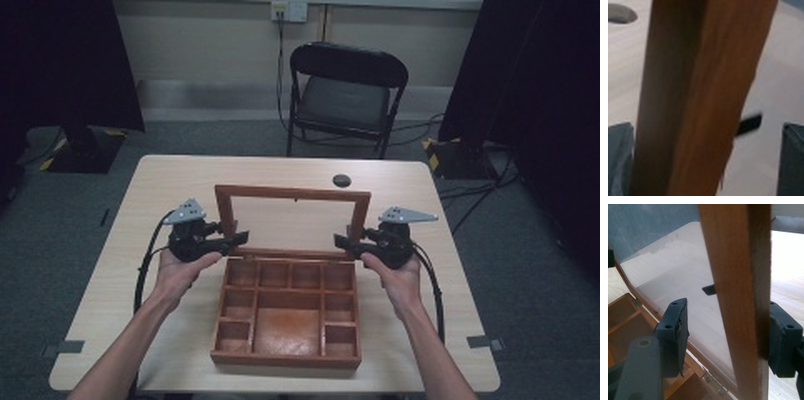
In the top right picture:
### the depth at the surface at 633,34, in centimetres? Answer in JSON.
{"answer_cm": 41.2}

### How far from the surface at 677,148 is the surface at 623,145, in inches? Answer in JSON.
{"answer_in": 1.4}

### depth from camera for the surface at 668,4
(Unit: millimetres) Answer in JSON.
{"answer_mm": 52}

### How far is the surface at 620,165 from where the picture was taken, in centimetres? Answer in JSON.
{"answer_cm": 8.2}

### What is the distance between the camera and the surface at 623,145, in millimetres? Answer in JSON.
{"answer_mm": 90}

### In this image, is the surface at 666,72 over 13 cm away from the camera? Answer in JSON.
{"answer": false}

